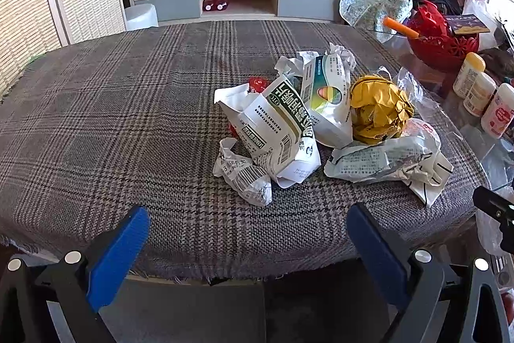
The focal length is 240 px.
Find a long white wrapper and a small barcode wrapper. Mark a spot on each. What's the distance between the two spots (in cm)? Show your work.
Long white wrapper: pixel (387, 160), depth ≈ 21.2 cm
Small barcode wrapper: pixel (245, 175), depth ≈ 22.0 cm
Difference across the image ≈ 14.0 cm
Depth difference = 22.0 − 21.2 = 0.8 cm
Distance = √(difference across the image² + depth difference²) = √(14.0² + 0.8²) = 14.0 cm
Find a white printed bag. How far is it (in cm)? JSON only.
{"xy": [281, 128], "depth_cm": 22.9}
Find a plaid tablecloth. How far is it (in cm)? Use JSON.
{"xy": [92, 128], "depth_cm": 29.4}
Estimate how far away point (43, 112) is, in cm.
32.4
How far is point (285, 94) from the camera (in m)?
0.229
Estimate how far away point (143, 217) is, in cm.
10.4
